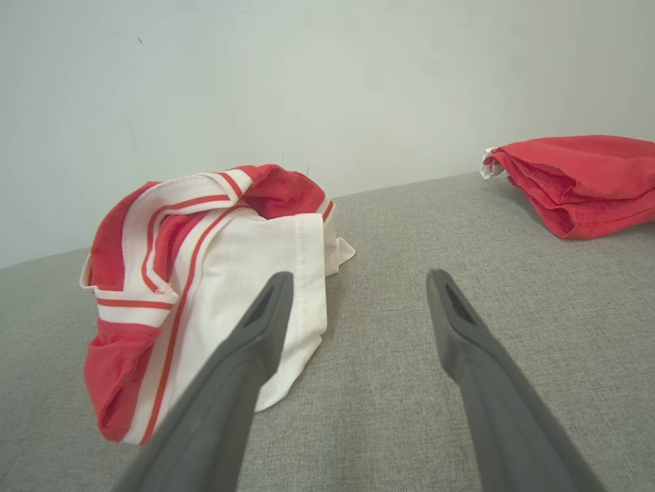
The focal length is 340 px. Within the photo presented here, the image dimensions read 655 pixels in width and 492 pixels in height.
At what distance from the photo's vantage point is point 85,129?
0.623m

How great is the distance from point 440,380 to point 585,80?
0.561 metres

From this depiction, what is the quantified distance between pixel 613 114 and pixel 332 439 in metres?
0.643

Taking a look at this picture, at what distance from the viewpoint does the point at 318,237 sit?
21.1cm

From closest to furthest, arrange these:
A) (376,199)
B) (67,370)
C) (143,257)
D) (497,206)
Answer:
(143,257) → (67,370) → (497,206) → (376,199)

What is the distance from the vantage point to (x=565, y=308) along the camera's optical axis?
186 mm

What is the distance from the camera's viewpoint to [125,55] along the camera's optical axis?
0.560 meters

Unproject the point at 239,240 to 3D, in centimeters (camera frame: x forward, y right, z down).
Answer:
(21.0, -5.2, -0.3)

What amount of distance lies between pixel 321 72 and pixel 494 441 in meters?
0.564

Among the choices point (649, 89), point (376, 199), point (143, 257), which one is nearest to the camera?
point (143, 257)

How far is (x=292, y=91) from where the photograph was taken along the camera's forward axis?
550 mm

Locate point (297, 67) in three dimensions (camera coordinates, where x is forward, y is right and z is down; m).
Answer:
(0.534, -0.043, -0.270)

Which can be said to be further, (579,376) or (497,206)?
(497,206)

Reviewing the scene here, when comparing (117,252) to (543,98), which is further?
(543,98)

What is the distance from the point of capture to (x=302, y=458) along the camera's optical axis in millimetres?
161

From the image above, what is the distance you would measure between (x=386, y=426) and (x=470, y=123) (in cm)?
51.3

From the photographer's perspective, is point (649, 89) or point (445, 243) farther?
point (649, 89)

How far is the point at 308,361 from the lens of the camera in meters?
0.208

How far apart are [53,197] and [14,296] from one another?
0.352m

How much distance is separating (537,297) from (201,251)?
0.212m

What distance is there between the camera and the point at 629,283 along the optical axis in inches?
7.37

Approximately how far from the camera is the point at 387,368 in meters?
0.188

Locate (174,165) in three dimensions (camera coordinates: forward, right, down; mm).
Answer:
(632, -264, -140)
